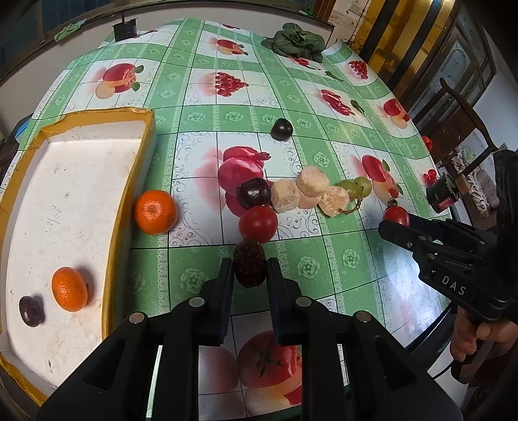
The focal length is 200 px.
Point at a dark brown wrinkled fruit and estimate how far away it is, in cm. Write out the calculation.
Position in the image: (249, 253)
Edge pixels: (248, 240), (251, 287)
Size in pixels = √((251 − 248)² + (287 − 240)²) = 47 px
True size ≈ 2.9 cm
Distance = focal length × true size / size in pixels = 200 × 2.9 / 47 = 12.3 cm
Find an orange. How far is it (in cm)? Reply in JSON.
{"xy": [155, 214], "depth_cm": 13.6}
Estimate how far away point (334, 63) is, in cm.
45.4
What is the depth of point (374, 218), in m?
0.210
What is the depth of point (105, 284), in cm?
9.0
